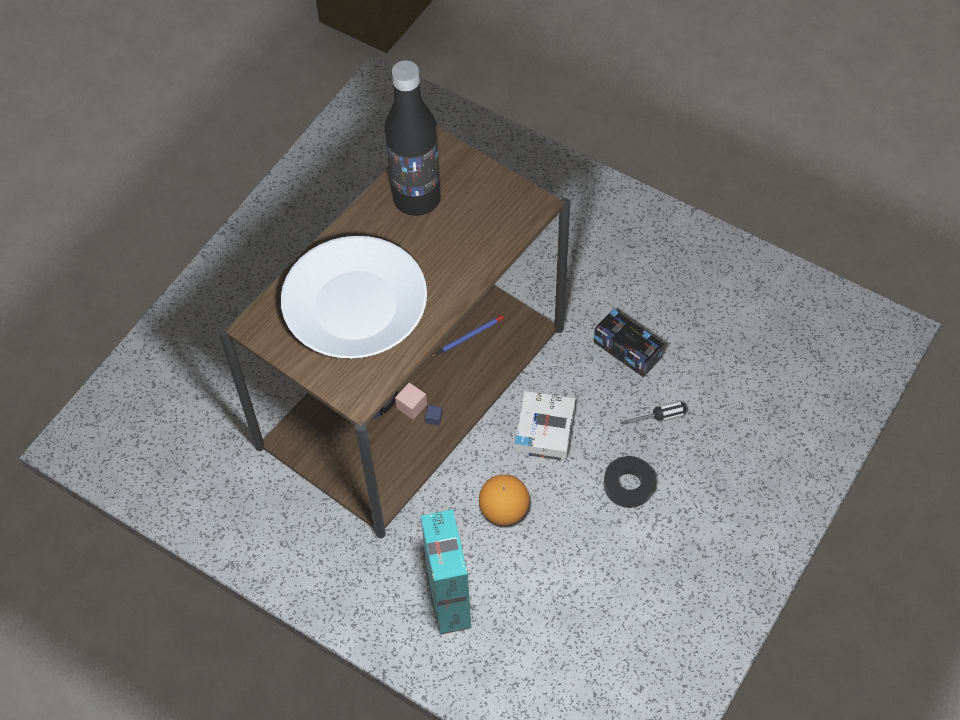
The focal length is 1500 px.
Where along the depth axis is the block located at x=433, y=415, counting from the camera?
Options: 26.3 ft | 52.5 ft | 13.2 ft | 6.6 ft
6.6 ft
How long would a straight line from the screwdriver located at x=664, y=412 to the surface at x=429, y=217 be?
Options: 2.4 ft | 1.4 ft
1.4 ft
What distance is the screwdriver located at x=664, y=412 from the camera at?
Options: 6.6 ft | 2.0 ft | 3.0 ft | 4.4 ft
6.6 ft
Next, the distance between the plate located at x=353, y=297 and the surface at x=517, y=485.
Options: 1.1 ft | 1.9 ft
1.1 ft
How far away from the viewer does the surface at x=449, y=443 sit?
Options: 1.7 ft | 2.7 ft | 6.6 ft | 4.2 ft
6.6 ft
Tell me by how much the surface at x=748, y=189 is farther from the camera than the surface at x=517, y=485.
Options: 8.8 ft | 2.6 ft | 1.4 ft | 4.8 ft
4.8 ft
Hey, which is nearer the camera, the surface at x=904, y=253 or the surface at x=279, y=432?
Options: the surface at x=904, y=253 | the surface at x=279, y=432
the surface at x=279, y=432
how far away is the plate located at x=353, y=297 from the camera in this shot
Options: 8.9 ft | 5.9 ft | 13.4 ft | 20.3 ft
5.9 ft
